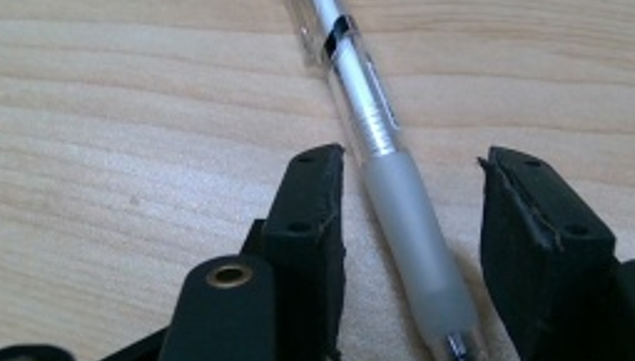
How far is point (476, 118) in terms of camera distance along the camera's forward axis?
0.434ft

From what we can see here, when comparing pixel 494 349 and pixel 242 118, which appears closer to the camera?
pixel 494 349

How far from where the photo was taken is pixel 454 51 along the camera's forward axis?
144 mm

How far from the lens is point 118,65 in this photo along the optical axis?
5.68 inches

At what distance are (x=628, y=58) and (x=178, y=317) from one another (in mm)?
137

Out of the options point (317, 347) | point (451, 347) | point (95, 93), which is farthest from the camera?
point (95, 93)

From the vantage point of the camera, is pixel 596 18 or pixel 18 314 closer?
pixel 18 314

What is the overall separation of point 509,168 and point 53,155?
102 mm

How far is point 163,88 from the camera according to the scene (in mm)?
140

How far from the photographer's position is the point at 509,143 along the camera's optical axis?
0.128m

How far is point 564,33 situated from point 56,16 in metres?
0.141

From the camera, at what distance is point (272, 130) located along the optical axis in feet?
0.433

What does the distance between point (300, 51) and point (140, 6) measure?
0.156 ft

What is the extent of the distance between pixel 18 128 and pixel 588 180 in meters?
0.136

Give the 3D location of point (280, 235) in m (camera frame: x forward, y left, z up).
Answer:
(0.072, 0.005, -0.007)

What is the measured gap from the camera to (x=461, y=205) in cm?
12.0

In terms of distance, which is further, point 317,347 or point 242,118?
point 242,118

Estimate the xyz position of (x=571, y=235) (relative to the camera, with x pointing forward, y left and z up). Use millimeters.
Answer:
(67, -33, -7)

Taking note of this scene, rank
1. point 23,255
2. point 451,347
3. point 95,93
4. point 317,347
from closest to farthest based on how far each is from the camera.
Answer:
point 317,347
point 451,347
point 23,255
point 95,93

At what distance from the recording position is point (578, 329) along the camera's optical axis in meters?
0.071

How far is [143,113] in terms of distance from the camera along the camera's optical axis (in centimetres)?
13.6

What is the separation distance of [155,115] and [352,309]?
0.068 m

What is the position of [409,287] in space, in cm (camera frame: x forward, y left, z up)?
(10.4, -1.8, -2.1)
